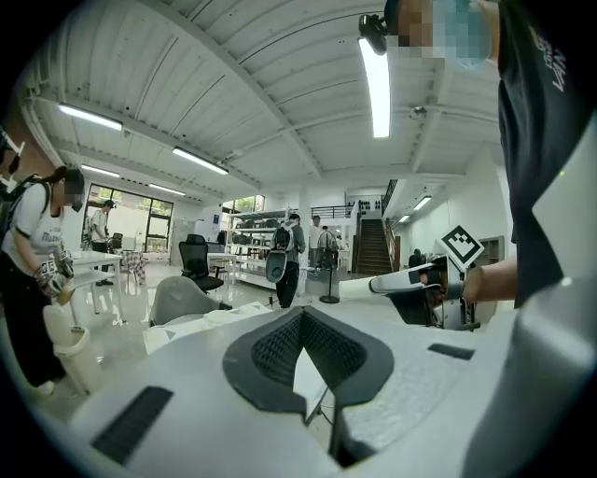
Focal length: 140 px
What distance is the surface at (353, 149) from the camera at in feet? Answer: 7.8
Estimate the camera's range to the surface at (189, 295). In feet, please. Answer: 2.6
need distance the surface at (189, 295) to the surface at (259, 287)
In feet, please. Answer: 8.7
Find the distance between the surface at (259, 287) and the camera. In feet, please. Answer: 10.9
